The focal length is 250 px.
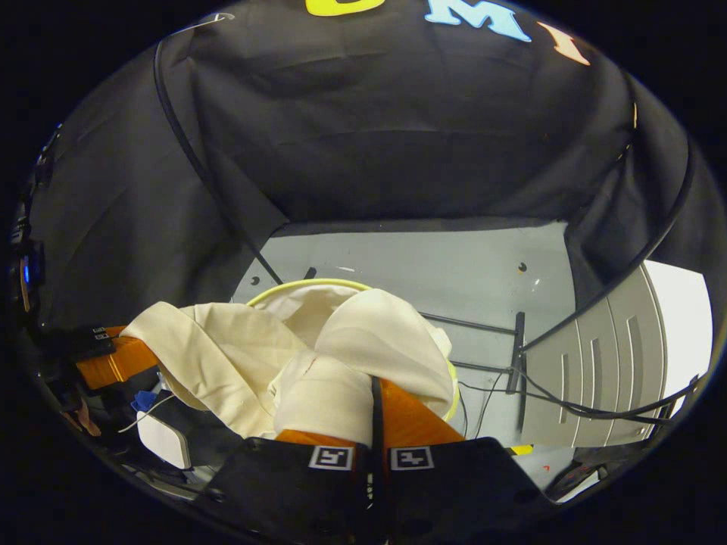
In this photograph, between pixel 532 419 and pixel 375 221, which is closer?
pixel 532 419

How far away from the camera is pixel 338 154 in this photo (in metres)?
0.80

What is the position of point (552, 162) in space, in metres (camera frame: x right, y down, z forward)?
(0.784, -0.535, 0.677)

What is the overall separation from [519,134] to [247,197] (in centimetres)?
117.2

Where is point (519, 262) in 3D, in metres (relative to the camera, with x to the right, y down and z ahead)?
(0.661, -0.054, 0.880)

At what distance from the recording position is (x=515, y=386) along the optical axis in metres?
0.59

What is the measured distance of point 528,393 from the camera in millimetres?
518

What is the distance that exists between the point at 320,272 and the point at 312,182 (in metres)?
0.43

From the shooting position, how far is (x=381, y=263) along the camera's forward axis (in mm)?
988

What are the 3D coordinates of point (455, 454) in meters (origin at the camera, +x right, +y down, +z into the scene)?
(0.033, 0.075, 0.059)

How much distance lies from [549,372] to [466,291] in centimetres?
47.7

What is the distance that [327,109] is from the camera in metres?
0.64

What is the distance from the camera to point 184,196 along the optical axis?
0.69 metres

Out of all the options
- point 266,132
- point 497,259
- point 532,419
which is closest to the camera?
point 532,419

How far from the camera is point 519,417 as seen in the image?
53.1 cm

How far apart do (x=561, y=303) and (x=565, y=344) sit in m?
0.46

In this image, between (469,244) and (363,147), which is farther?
(469,244)

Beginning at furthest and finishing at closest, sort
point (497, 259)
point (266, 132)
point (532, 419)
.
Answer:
1. point (497, 259)
2. point (266, 132)
3. point (532, 419)

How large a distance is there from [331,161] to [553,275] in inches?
41.69

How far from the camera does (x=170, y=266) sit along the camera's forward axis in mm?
708

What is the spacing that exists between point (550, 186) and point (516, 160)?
25.5cm

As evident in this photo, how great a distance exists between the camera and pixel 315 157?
2.684 ft

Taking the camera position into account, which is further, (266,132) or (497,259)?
(497,259)
